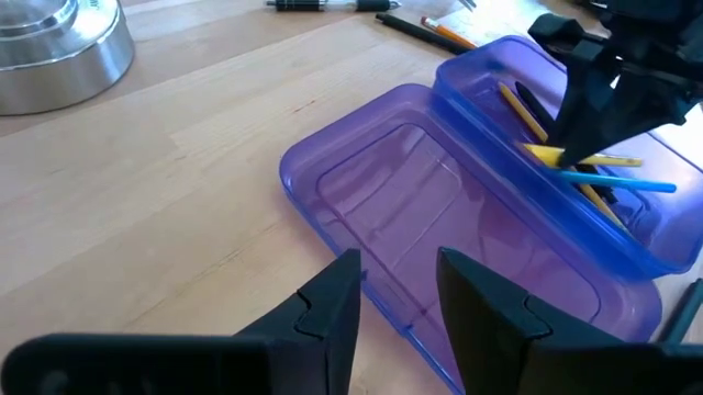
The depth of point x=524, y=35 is 438 mm.
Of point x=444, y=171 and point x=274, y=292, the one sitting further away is point x=444, y=171.
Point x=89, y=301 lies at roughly 169 mm from the camera.
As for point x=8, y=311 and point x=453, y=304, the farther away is point x=8, y=311.
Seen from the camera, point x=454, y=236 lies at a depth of 243 mm.
